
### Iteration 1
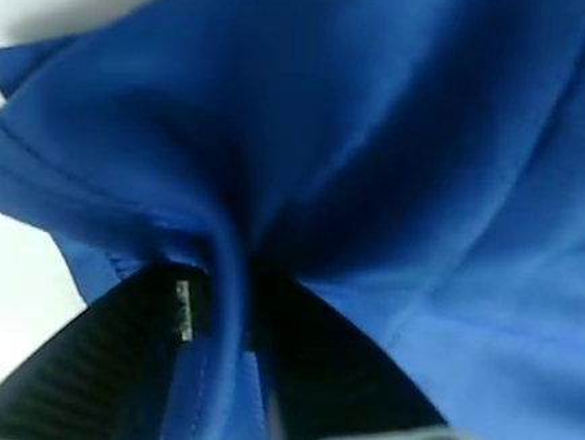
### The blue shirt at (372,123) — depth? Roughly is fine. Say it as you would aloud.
Four inches.


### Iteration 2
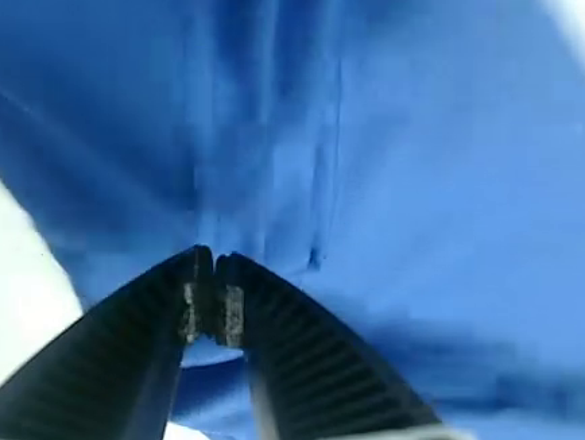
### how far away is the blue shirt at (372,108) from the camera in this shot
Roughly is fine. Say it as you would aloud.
Six inches.

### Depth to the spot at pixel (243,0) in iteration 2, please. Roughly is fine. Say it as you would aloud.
Five inches.

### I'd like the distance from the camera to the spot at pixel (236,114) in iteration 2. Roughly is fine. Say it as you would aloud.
Six inches.

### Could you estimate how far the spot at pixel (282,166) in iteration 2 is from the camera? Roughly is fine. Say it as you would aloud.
Six inches.

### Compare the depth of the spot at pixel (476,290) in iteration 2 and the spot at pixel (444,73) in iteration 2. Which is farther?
The spot at pixel (476,290) in iteration 2.

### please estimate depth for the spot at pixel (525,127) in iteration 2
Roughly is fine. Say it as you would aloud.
Six inches.

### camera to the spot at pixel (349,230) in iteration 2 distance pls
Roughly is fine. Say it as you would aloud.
Six inches.

